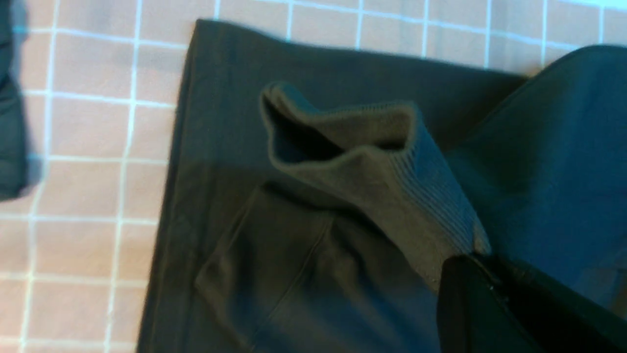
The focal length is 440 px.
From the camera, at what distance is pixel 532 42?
1.055 feet

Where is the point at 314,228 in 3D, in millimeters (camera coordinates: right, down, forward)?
(0, 30, 283)

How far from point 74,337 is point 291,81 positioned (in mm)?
206

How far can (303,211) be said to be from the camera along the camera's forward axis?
28.3cm

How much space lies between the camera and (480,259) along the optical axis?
11.3cm

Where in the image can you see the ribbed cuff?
(343,137)

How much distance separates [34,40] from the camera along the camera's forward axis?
267 millimetres

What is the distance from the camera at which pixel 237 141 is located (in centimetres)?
27.9

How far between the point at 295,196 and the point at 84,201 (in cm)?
12.8

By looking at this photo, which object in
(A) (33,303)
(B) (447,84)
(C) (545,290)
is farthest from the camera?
(B) (447,84)

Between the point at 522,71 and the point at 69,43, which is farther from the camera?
the point at 522,71

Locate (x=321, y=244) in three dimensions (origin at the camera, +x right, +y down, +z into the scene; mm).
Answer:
(4, 40, 283)

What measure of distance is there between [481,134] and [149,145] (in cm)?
22.0

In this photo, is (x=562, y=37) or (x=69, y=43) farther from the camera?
(x=562, y=37)

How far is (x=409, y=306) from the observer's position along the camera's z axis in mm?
288

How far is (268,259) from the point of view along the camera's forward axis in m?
0.28

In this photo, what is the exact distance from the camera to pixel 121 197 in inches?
10.74

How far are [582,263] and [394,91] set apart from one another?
0.566 feet
